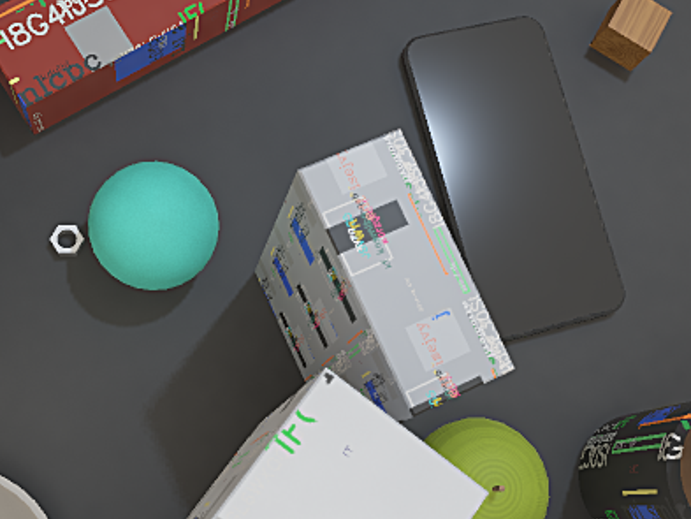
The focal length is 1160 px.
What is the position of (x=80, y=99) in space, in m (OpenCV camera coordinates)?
(-0.122, -0.073, 0.535)

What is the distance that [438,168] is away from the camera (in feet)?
1.850

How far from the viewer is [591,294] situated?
0.562m

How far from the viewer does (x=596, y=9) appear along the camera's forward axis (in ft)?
1.986

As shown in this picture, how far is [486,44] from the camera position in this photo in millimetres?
581

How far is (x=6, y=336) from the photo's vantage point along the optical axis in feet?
1.710

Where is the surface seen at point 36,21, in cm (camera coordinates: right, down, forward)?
(-13.6, -10.4, 51.4)

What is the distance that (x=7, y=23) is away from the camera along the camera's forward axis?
51.2 cm

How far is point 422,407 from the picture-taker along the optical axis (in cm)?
37.4

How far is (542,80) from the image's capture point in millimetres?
582

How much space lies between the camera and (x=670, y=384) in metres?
0.568
